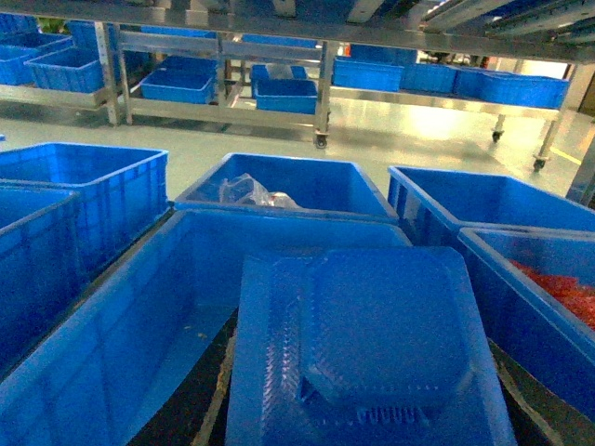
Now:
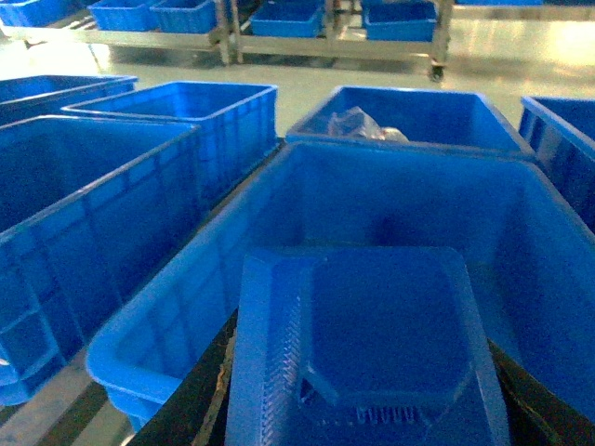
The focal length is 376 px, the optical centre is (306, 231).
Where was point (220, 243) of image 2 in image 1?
[100, 322]
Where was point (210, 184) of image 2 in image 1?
[91, 253]
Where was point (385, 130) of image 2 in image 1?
[274, 195]
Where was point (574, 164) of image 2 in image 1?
[429, 227]
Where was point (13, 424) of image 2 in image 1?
out of view
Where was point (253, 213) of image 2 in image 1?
[138, 286]
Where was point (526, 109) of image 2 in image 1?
[392, 177]
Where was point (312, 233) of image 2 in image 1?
[205, 300]
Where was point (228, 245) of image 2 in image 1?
[109, 323]
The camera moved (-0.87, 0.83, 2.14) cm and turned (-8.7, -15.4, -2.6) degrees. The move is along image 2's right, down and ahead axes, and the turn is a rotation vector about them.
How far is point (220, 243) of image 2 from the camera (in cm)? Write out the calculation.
In image 1: (100, 322)
Lens distortion: small
Corrected for the turn = (100, 322) rotated by (8.7, 15.4, 2.6) degrees = (218, 251)
Shift in y = 251 - 243 = 8 px, too small to triangulate
Estimated depth: about 31.9 cm
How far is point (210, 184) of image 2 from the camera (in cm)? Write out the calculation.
In image 1: (91, 253)
Lens distortion: small
Corrected for the turn = (91, 253) rotated by (8.7, 15.4, 2.6) degrees = (210, 189)
Shift in y = 189 - 184 = 5 px, too small to triangulate
Estimated depth: about 70.4 cm
